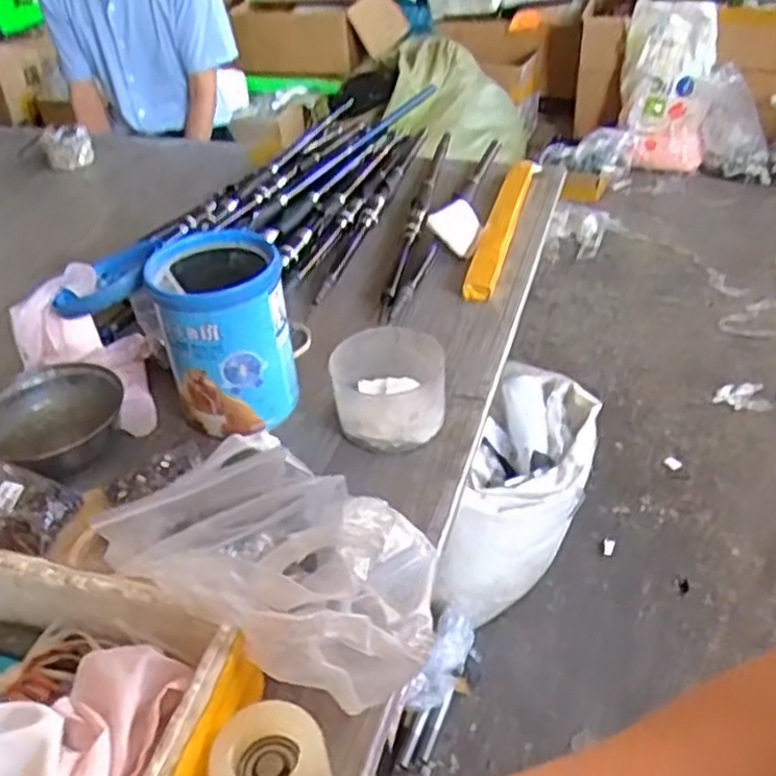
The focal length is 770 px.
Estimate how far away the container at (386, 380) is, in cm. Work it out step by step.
Edges: (389, 325), (389, 452)
Physical size ≈ 13.0 cm
Size in pixels = 452 − 325 = 127 px
Distance from the camera = focal length × physical size / size in pixels = 770 × 13.0 / 127 = 78.8 cm
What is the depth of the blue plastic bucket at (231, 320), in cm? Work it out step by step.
Edges: (207, 231), (239, 433)
Physical size ≈ 21.1 cm
Size in pixels = √((239 − 207)² + (433 − 231)²) = 205 px
Distance from the camera = focal length × physical size / size in pixels = 770 × 21.1 / 205 = 79.3 cm
